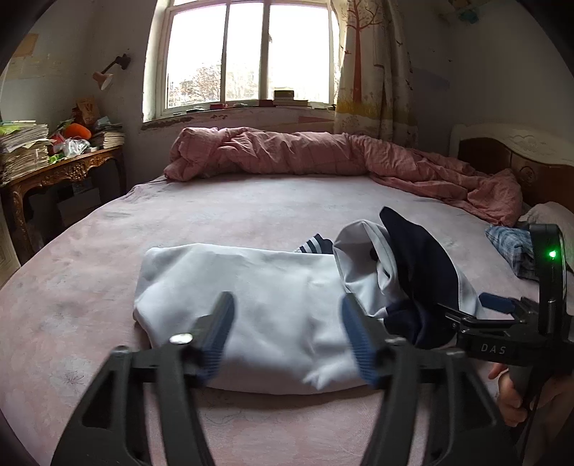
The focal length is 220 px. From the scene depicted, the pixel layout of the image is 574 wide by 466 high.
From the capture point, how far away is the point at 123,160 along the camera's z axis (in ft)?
3.659

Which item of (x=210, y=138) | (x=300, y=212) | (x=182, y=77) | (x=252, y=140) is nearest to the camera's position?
(x=300, y=212)

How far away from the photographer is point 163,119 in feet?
3.538

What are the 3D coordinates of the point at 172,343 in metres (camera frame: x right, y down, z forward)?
(-0.041, 0.038, 0.066)

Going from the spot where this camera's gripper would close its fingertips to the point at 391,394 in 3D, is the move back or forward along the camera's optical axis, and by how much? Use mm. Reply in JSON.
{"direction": "back", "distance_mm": 83}

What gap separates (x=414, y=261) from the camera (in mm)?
181

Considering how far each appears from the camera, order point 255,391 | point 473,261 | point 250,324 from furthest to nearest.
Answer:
point 473,261, point 250,324, point 255,391

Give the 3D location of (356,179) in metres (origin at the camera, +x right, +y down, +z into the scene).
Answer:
(0.325, -0.270, 0.943)

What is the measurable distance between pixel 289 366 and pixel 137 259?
315mm

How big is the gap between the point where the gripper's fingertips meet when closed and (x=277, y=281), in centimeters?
11.0

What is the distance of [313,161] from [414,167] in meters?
0.461

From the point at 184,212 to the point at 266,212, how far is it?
0.694 ft

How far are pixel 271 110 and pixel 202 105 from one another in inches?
19.00

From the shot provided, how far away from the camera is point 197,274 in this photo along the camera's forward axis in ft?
0.712

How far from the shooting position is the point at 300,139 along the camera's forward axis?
948 millimetres

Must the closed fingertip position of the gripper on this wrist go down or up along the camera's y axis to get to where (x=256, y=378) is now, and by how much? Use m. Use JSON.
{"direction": "down", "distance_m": 0.073}

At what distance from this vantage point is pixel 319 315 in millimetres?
206

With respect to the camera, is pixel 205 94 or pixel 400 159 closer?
pixel 400 159

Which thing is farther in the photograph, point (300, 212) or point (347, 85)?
point (347, 85)

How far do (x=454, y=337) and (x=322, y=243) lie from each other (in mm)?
234

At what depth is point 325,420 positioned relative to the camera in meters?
0.126

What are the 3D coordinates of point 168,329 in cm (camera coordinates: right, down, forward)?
(-9.5, 7.4, 15.1)

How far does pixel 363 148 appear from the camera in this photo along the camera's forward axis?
959 mm

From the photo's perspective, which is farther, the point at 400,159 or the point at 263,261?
the point at 400,159

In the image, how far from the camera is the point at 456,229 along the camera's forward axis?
1.624 ft

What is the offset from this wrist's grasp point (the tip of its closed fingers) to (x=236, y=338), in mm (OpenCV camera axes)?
(-39, 46, 32)

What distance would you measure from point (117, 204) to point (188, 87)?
1069 millimetres
